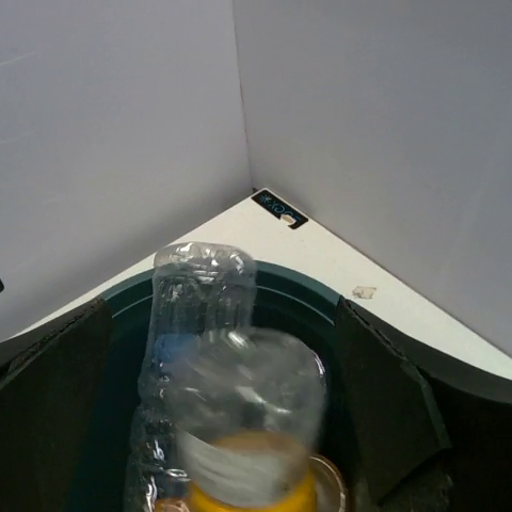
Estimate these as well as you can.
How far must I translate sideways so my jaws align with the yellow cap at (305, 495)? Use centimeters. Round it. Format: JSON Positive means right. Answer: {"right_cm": 5}
